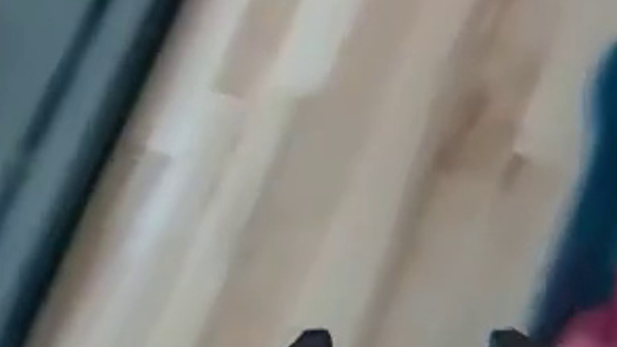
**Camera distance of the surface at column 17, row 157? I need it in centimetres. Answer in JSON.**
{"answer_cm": 184.6}

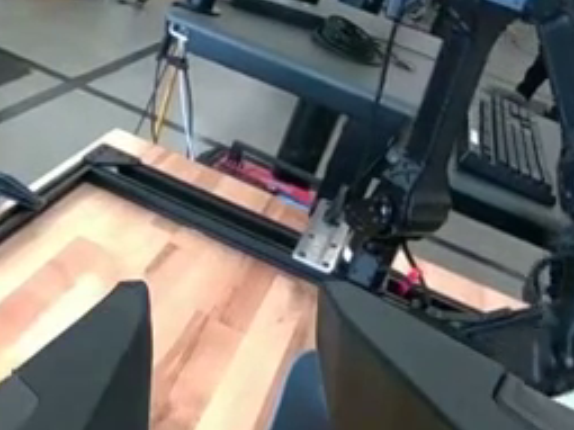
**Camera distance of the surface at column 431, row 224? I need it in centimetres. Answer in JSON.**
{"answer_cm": 84.4}

